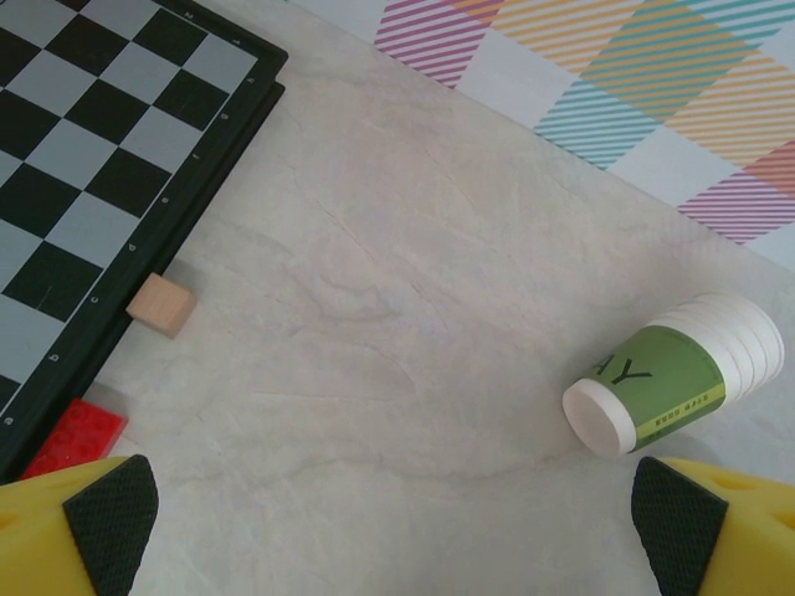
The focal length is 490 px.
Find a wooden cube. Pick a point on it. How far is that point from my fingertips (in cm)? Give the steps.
Where the fingertips would meet: at (394, 484), depth ≈ 9.3 cm
Wooden cube: at (162, 304), depth ≈ 31.7 cm
Forward = object depth − fingertip depth = 31.7 − 9.3 = 22.4 cm
Right of the fingertips ≈ -15.0 cm
Down from the fingertips ≈ -3.2 cm
Total distance = √(forward² + right² + down²) = √(22.4² + (-15.0)² + (-3.2)²) = 27.1 cm
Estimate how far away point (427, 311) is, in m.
0.401
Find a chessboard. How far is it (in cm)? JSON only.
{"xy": [133, 99], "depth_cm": 34.2}
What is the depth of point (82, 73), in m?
0.337
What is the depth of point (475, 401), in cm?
38.9
